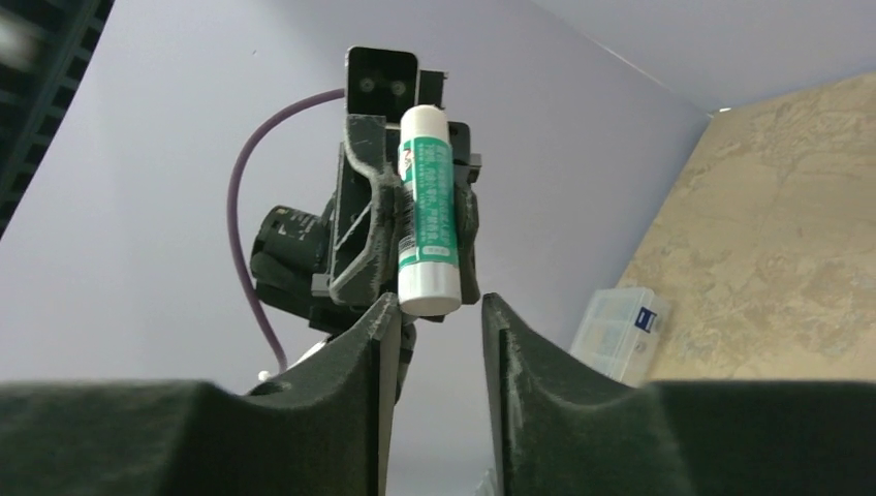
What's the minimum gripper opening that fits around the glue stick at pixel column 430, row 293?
0.016 m
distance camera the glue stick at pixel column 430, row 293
0.131 m
